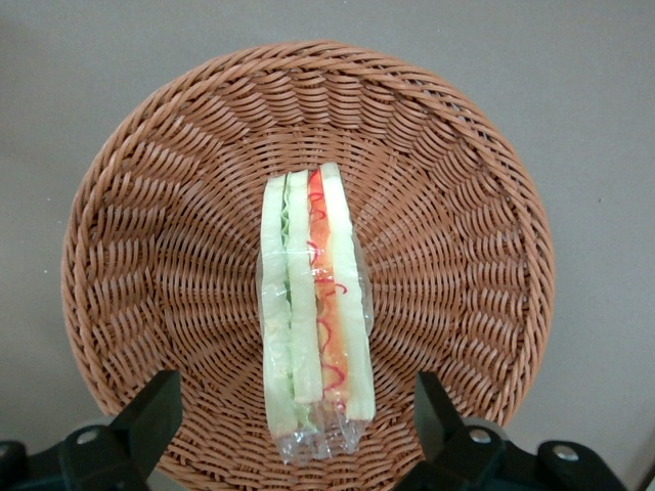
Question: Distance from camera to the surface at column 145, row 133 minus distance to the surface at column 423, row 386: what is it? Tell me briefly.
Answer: Something like 3.4 inches.

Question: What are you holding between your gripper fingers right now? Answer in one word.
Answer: Nothing

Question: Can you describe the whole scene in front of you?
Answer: A round, reddish-brown wicker basket sits on a plain grey surface, with a sandwich in clear plastic wrap lying inside it. The sandwich has white bread with green and orange-red fillings. Two black gripper fingers reach in from the bottom corners of the view.

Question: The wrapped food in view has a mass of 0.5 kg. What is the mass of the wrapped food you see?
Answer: 0.5 kg

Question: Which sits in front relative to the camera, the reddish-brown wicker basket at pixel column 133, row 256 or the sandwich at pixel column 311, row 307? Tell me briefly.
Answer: Going with the sandwich.

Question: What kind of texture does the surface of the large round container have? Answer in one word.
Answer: Woven

